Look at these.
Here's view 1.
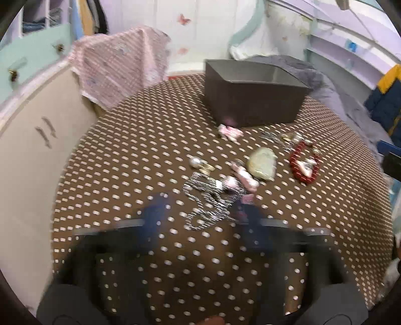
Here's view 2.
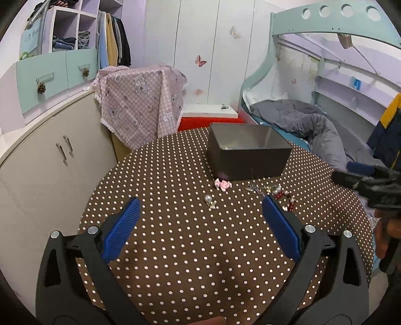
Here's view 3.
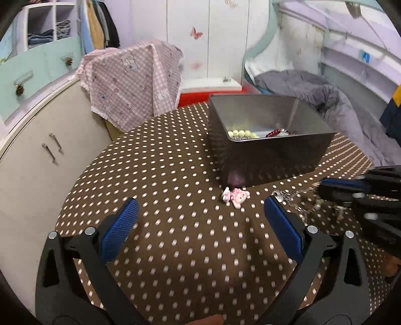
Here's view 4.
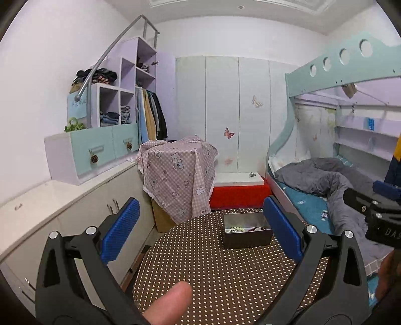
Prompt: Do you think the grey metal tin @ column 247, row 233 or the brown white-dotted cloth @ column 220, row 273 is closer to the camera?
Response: the brown white-dotted cloth

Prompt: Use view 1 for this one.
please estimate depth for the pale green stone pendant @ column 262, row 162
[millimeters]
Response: 155 mm

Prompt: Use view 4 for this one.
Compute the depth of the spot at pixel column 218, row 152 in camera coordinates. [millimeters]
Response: 1859 mm

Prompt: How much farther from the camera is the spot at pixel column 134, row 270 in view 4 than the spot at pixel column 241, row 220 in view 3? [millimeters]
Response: 721 mm

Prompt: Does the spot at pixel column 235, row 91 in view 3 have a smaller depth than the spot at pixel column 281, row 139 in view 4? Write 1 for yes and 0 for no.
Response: 1

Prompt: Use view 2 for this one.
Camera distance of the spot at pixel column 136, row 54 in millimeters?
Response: 1191 mm

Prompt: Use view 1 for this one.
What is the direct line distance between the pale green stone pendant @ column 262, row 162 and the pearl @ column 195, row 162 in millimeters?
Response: 70 mm

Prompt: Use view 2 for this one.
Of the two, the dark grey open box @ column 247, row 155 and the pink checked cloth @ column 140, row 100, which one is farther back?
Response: the pink checked cloth

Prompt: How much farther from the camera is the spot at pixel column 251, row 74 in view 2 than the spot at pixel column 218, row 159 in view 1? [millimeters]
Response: 1357 mm

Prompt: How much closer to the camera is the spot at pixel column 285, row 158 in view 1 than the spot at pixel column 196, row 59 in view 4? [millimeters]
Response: 1455 mm

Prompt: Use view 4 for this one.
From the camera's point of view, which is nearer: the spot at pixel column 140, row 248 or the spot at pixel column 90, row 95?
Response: the spot at pixel column 90, row 95

